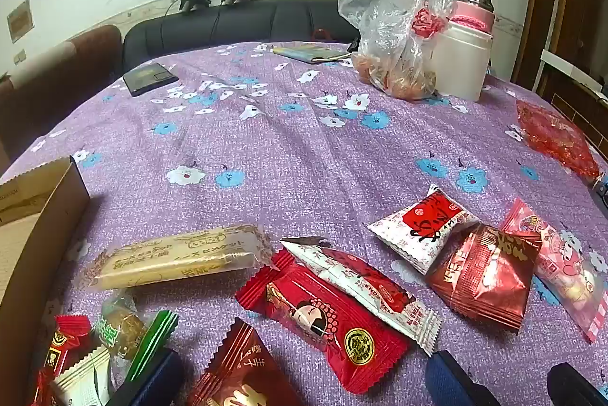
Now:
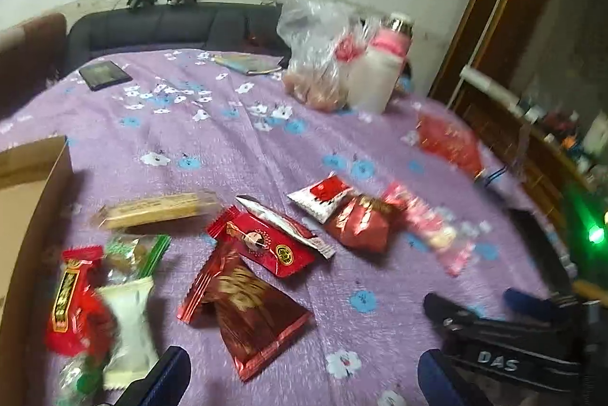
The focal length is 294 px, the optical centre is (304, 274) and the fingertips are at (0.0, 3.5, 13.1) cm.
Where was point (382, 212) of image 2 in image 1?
[515, 260]
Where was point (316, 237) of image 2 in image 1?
[413, 300]
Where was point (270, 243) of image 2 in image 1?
[335, 329]
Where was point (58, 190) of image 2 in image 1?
[66, 223]
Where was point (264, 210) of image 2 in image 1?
[327, 265]
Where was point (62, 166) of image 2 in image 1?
[67, 194]
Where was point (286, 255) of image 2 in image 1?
[362, 346]
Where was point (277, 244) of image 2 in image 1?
[348, 328]
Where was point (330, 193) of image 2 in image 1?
[434, 223]
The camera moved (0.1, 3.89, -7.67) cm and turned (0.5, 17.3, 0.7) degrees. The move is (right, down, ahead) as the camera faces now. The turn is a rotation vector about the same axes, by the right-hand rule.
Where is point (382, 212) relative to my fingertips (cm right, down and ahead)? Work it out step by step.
Match in image 1: (515, 260)
Lens distortion: significant, but it mostly cancels in the depth
With the camera's turn undone = (515, 260) rotated by (-0.5, -17.3, -0.7) degrees = (401, 263)
Parallax in y = 263 - 212 = 51 px
Pixels from centre = 263 - 274 = -11 px
Depth = (focal length · move down - pixels from centre · move ahead) / parallax = (294 · 3.89 - (-11) · (-7.67)) / 51 = (1143.66 - 84.37) / 51 = 1059.29 / 51 = 20.8 cm
Right of the camera ≈ 5.8 cm
Down from the camera ≈ -4.5 cm
Offset = (right, down, depth) - fingertips = (5.8, -4.5, 20.8) - (0.0, 3.5, 13.1) = (5.8, -8.0, 7.7) cm
Would closing now pinch that exact spot? no
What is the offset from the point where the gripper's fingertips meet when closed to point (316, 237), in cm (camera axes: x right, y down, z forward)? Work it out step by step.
Match in image 1: (413, 300)
Lens distortion: small
With the camera's turn undone = (413, 300) rotated by (-0.5, -17.3, -0.7) degrees = (320, 300)
Parallax in y = 300 - 237 = 63 px
Pixels from centre = 300 - 274 = 26 px
Depth = (focal length · move down - pixels from centre · move ahead) / parallax = (294 · 3.89 - 26 · (-7.67)) / 63 = (1143.66 - (-199.42)) / 63 = 1343.08 / 63 = 21.3 cm
Right of the camera = (x - centre x) · depth / focal length = (316 - 304) · 21.3 / 294 = 0.9 cm
Down from the camera = (y - centre y) · depth / focal length = (237 - 274) · 21.3 / 294 = -2.7 cm
Offset = (right, down, depth) - fingertips = (0.9, -2.7, 21.3) - (0.0, 3.5, 13.1) = (0.9, -6.2, 8.2) cm
Would closing now pinch that exact spot? no
